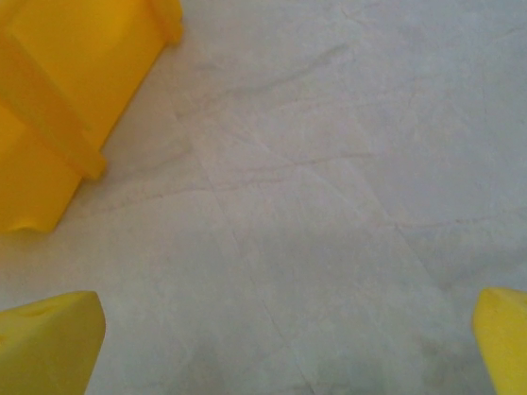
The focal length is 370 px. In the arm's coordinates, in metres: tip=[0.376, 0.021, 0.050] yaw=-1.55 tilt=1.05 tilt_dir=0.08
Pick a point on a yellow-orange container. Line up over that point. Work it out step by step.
Yellow-orange container: pixel (59, 74)
Going straight down, the gripper lands at: (299, 336)
Gap right in the image ~ -0.088 m
Gap up in the image ~ 0.089 m
Image right, in the arm's axes = (cos(yaw), sin(yaw)) = (cos(-1.55), sin(-1.55)) = (0.021, -1.000)
Image up, in the arm's axes = (-sin(yaw), cos(yaw)) = (1.000, 0.021)
Move = gap right * image right + gap up * image up = -0.088 * (0.021, -1.000) + 0.089 * (1.000, 0.021) = (0.087, 0.090) m
Target = tip + move = (0.376, 0.021) + (0.087, 0.090) = (0.463, 0.111) m
Length of the move = sqrt(0.087**2 + 0.090**2) = 0.125 m
Lined up before the move (within 0.02 m)? 0.125 >= 0.02, so no
